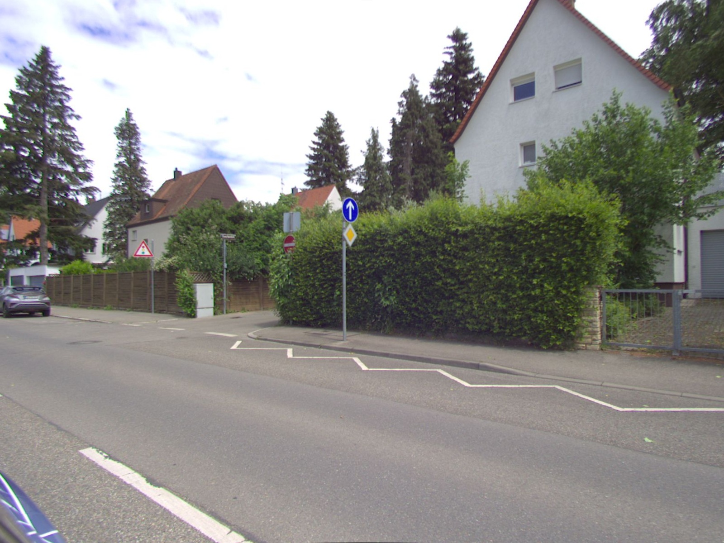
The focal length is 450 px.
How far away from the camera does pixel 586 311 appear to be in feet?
28.5

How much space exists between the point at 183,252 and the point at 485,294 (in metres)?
14.7

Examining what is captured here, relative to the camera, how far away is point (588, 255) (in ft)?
28.2

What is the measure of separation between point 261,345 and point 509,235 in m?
6.76

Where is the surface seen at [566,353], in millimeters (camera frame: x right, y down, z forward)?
(4035, 1581, 8853)

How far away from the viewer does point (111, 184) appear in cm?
4900

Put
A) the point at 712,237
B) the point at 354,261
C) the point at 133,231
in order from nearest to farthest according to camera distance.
the point at 354,261 → the point at 712,237 → the point at 133,231

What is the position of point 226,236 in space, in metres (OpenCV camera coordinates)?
(-6.35, -1.60, 21.23)

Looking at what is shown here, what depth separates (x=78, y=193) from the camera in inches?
1942

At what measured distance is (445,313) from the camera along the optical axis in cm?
1041

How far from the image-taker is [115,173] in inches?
1936

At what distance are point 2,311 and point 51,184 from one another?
32.8 meters

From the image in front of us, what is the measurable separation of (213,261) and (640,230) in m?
16.0

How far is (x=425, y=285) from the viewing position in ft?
35.6

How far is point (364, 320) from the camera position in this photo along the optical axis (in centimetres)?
1221

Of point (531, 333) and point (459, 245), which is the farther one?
point (459, 245)

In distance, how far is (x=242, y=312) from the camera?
20857 millimetres

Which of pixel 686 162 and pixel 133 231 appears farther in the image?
pixel 133 231

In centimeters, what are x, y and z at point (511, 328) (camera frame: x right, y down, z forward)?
(319, 118, 957)

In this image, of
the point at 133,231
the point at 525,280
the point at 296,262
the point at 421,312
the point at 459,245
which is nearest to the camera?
the point at 525,280

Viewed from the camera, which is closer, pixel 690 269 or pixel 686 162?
pixel 686 162

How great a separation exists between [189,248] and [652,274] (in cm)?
1735

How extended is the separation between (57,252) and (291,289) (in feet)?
190
